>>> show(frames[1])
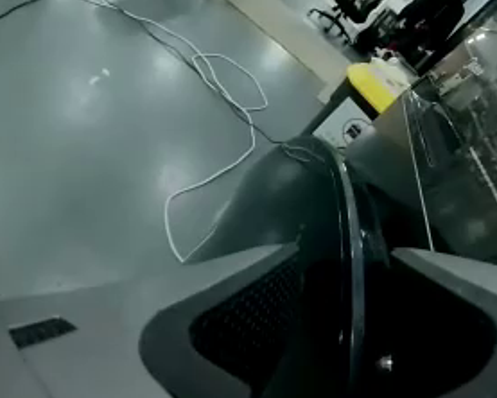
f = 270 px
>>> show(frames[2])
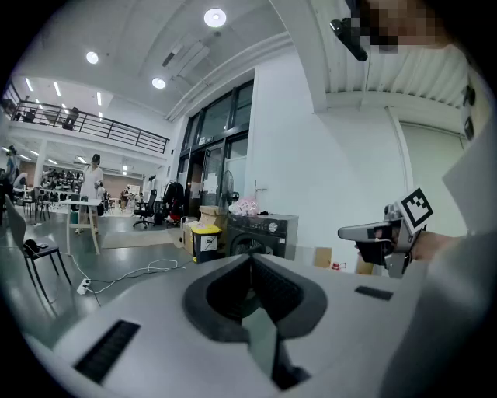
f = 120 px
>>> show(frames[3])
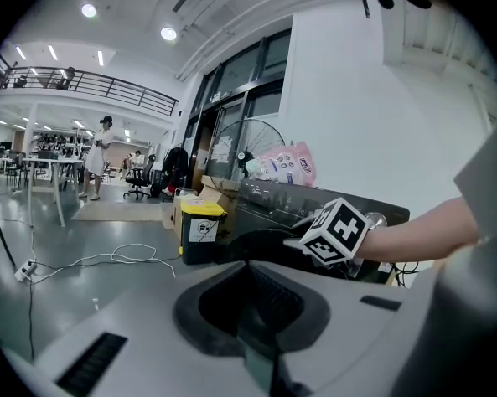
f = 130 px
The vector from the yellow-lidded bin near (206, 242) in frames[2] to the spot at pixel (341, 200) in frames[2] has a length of 1.827 m.
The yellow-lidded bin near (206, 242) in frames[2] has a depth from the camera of 1.494 m.
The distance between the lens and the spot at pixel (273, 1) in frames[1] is 2.373 m.
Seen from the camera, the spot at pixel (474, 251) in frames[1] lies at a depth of 0.099 m.
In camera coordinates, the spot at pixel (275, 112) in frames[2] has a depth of 1.810 m.
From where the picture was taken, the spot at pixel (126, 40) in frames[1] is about 1.099 m away.
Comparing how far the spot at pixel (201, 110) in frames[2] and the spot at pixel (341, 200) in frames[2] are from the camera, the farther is the spot at pixel (201, 110) in frames[2].
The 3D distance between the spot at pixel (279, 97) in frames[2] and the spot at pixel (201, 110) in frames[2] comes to 3.747 m.
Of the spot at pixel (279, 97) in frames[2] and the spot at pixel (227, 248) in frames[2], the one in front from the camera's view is the spot at pixel (227, 248) in frames[2].
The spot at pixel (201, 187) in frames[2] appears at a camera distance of 3.258 m.
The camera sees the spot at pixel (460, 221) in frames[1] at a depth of 0.114 m.
